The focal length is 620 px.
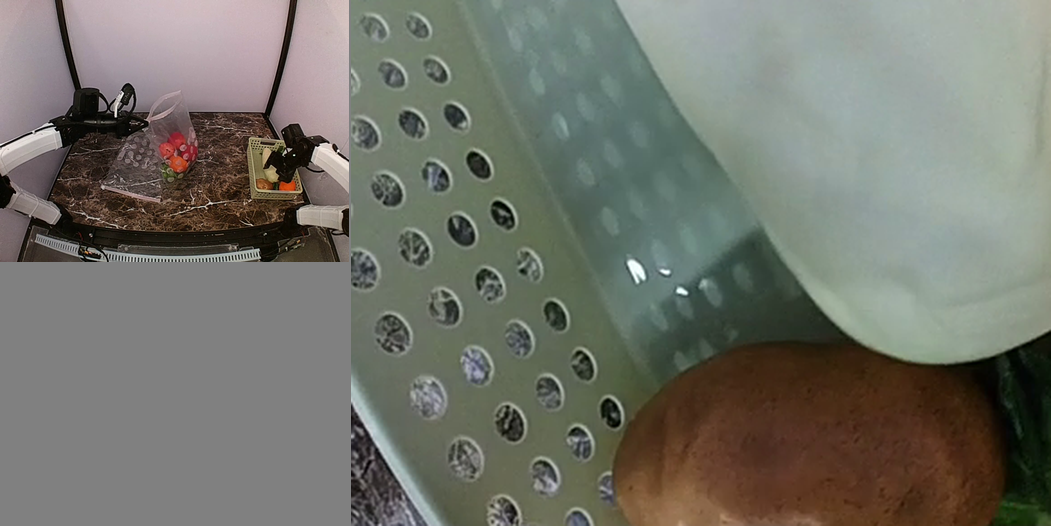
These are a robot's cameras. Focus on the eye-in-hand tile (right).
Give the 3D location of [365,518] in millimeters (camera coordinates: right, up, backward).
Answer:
(-185, -137, -284)

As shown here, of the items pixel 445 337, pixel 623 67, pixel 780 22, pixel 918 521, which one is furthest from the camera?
pixel 623 67

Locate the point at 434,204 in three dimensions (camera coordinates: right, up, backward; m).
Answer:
(-0.066, 0.014, -0.142)

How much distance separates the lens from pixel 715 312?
164mm

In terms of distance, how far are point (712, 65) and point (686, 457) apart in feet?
0.249

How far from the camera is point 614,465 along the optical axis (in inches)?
5.58

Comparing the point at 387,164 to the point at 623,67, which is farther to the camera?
the point at 623,67

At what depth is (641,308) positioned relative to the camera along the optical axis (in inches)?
6.79

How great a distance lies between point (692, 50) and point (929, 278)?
4.8 centimetres

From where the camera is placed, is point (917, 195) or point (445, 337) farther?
point (445, 337)

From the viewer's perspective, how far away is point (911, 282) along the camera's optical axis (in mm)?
88

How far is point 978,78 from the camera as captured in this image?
7.3cm

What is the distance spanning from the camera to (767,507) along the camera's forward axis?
0.111 metres

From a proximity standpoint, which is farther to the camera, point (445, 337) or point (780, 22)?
point (445, 337)

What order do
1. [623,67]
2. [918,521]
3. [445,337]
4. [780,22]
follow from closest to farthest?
[780,22]
[918,521]
[445,337]
[623,67]

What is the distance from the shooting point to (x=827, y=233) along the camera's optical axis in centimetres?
9.0

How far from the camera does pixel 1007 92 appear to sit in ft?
0.242

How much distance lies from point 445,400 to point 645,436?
44 millimetres

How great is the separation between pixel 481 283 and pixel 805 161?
0.094 meters

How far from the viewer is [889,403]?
4.37 inches

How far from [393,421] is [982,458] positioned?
0.386 ft

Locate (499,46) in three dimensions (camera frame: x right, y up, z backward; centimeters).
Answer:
(-6.0, 6.3, -16.7)

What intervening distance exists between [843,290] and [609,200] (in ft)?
0.291
